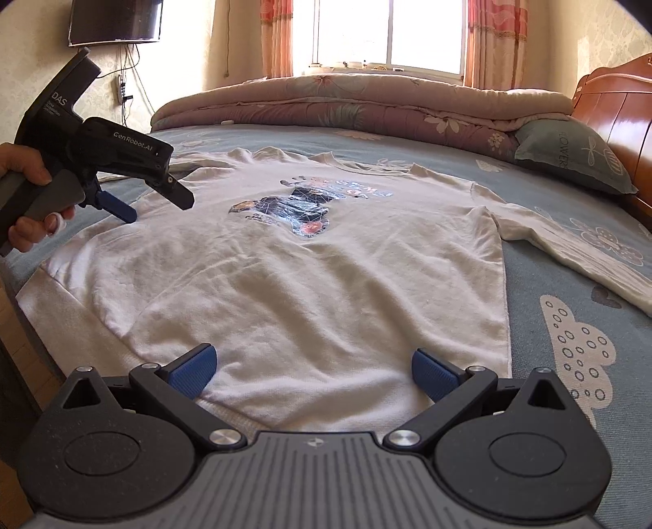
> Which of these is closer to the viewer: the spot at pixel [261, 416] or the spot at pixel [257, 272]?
That's the spot at pixel [261, 416].
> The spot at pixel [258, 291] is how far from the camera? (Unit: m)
Around 0.192 m.
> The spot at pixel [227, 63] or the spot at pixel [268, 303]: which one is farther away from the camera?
The spot at pixel [227, 63] sits farther back.
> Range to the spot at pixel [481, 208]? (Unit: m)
It's roughly 0.279 m from the lens.
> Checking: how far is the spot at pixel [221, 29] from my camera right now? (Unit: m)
That's 1.967 m.
